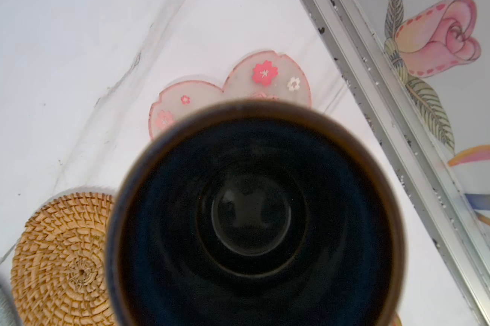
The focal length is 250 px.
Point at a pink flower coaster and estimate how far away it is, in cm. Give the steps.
Pixel: (267, 75)
Edges: (151, 106), (305, 75)
Size in the image = sqrt((305 - 151)^2 + (106 - 75)^2) = 157 px
Actual size: about 11.6 cm
Depth = focal length * actual size / size in the image = 250 * 11.6 / 157 = 18.5 cm
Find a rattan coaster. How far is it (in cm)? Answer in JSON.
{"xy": [58, 273], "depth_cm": 17.9}
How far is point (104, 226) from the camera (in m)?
0.180
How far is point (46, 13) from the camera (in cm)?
19.7
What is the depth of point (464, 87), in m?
0.184
